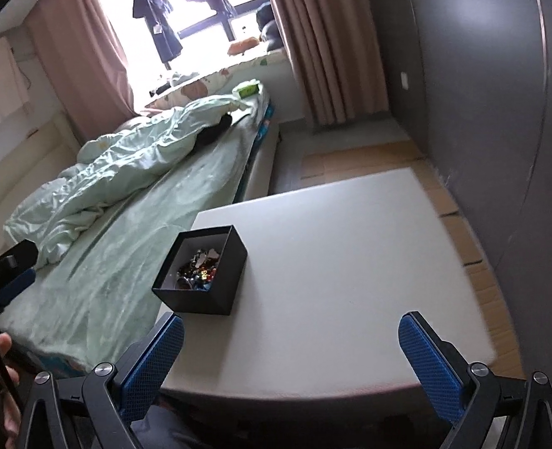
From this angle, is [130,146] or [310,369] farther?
[130,146]

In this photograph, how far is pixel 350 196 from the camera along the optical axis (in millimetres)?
416

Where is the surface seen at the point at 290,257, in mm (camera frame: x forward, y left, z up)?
(365, -20, -46)

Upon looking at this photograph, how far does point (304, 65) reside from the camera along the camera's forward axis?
1.401 metres

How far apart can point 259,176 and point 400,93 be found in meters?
1.017

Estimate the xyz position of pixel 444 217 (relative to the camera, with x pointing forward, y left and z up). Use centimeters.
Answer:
(83.7, -64.5, 3.5)

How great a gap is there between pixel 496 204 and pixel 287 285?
0.697 meters

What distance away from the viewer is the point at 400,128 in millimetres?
1463

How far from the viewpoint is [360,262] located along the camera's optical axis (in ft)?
1.042

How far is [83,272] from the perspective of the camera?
0.540 m

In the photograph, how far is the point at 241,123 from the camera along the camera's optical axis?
994mm

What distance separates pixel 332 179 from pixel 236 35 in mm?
2047

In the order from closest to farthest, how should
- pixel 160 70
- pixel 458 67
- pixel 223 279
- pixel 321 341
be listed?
pixel 321 341 → pixel 223 279 → pixel 458 67 → pixel 160 70

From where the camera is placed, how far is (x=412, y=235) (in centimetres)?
31.4

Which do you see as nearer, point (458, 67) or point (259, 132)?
point (458, 67)

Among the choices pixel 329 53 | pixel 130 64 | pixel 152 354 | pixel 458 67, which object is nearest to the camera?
pixel 152 354

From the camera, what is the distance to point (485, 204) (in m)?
0.622

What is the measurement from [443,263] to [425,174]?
3.221 ft

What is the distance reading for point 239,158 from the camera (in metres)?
0.854

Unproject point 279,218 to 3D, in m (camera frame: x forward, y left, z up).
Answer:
(0.436, -0.005, 0.011)

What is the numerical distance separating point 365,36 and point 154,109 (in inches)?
63.30

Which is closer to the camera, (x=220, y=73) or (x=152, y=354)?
(x=152, y=354)

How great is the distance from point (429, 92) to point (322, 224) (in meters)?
0.961
